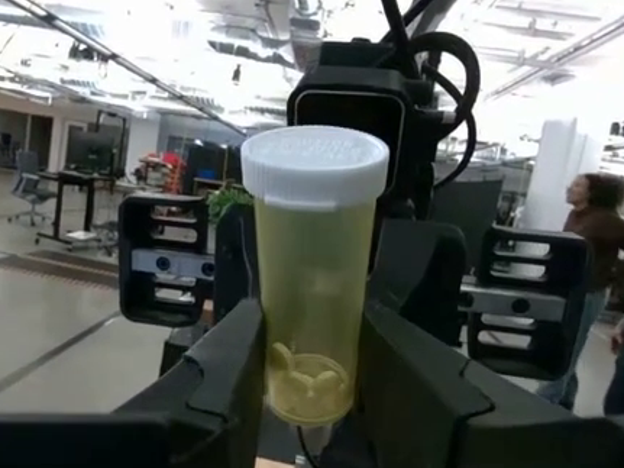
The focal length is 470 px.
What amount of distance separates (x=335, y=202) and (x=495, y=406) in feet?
0.14

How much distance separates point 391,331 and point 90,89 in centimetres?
603.2

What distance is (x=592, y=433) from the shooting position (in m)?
0.04

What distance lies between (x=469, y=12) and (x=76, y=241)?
185.81 inches

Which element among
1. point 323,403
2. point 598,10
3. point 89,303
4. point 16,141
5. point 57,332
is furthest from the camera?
point 16,141

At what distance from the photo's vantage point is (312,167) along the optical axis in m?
0.08

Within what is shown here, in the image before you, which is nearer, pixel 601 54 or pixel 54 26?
pixel 601 54

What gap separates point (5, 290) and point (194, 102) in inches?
113.07

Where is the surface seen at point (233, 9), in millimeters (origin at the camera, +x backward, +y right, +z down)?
(-4823, -817, -2325)

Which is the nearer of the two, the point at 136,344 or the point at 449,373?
the point at 449,373

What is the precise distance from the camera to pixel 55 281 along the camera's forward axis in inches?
160.03

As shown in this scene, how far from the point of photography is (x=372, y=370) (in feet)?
0.30

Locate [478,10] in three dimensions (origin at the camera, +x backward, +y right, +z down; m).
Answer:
(-4.267, 1.459, -1.968)

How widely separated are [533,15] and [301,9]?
81.60 inches

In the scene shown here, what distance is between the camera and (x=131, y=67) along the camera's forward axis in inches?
203.49

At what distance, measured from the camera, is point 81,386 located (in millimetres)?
2465

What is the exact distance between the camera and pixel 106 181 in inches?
210.49

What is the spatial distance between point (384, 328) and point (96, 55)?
19.618ft

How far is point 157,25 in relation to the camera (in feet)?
16.89

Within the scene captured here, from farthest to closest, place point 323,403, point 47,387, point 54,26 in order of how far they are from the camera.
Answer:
point 54,26
point 47,387
point 323,403

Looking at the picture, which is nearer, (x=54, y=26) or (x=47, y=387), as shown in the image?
(x=47, y=387)

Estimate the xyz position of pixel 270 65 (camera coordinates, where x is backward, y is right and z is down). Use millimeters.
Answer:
(-5354, -489, -1917)

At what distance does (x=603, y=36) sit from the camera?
4.28m
